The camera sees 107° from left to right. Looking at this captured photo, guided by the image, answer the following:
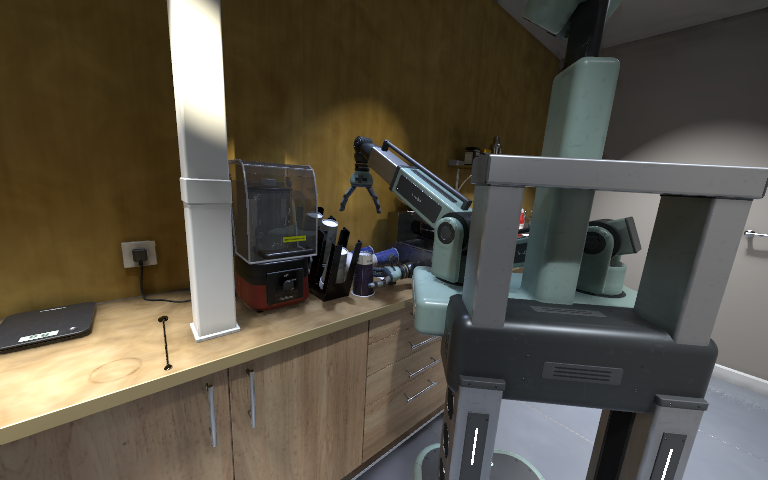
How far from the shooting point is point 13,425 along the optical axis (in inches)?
18.63

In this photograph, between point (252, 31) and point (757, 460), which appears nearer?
point (252, 31)

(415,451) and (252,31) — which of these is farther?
(415,451)

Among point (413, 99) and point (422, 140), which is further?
point (422, 140)

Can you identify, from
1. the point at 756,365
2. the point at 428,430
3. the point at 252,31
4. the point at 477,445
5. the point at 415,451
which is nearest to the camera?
the point at 477,445

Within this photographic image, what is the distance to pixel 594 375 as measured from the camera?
0.517 m

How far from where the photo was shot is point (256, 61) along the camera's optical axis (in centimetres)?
106.3

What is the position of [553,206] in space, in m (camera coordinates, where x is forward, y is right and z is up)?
(0.585, 0.347, 0.068)

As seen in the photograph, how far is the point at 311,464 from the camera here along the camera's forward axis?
98.4 centimetres

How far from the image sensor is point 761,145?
6.168 ft

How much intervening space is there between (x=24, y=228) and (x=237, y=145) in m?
0.612

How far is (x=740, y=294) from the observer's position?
6.565 feet

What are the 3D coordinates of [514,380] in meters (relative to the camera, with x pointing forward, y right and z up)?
(0.532, 0.243, -0.261)

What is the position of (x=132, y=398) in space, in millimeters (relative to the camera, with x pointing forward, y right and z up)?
(573, -504, -317)

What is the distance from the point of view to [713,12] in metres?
1.898

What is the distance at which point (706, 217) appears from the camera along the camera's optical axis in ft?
1.515

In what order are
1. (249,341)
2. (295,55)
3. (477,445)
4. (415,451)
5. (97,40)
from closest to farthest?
(477,445), (249,341), (97,40), (295,55), (415,451)

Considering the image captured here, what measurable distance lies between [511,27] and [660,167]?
2238mm

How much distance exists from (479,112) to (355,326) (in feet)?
5.781

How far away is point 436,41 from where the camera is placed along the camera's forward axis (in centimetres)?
163.1

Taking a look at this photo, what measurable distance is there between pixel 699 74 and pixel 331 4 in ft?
8.645

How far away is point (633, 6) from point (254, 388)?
2.988 m

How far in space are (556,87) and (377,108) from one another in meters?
1.002
